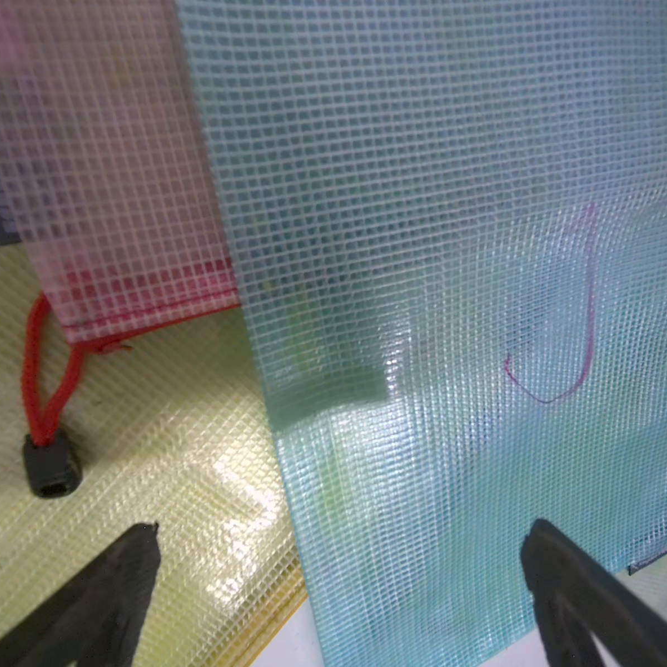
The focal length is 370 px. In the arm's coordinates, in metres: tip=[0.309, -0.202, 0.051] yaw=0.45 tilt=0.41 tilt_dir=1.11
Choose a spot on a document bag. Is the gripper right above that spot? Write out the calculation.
Document bag: at (478, 289)
Spot straight below the gripper: (307, 458)
Gap right in the picture: about 0.057 m
Gap up in the picture: about 0.054 m
Picture right, in the arm's axes = (cos(yaw), sin(yaw)) = (cos(0.45), sin(0.45)) = (0.900, 0.435)
Picture up, in the arm's axes = (-sin(yaw), cos(yaw)) = (-0.435, 0.900)
Move = gap right * picture right + gap up * picture up = 0.057 * (0.900, 0.435) + 0.054 * (-0.435, 0.900) = (0.028, 0.073) m
Goal = tip + move = (0.309, -0.202) + (0.028, 0.073) = (0.337, -0.129) m
Distance to move = sqrt(0.028^2 + 0.073^2) = 0.078 m
Lined up (within 0.02 m)? 0.078 >= 0.02, so no
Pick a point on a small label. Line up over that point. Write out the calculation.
Small label: at (650, 561)
Spot straight below the gripper: (307, 458)
Gap right in the picture: about 0.204 m
Gap up in the picture: about -0.103 m
Picture right, in the arm's axes = (cos(yaw), sin(yaw)) = (cos(0.45), sin(0.45)) = (0.900, 0.435)
Picture up, in the arm's axes = (-sin(yaw), cos(yaw)) = (-0.435, 0.900)
Move = gap right * picture right + gap up * picture up = 0.204 * (0.900, 0.435) + (-0.103) * (-0.435, 0.900) = (0.228, -0.004) m
Goal = tip + move = (0.309, -0.202) + (0.228, -0.004) = (0.537, -0.206) m
Distance to move = sqrt(0.228^2 + (-0.004)^2) = 0.228 m
Lined up to begin with (within 0.02 m)? 0.228 >= 0.02, so no
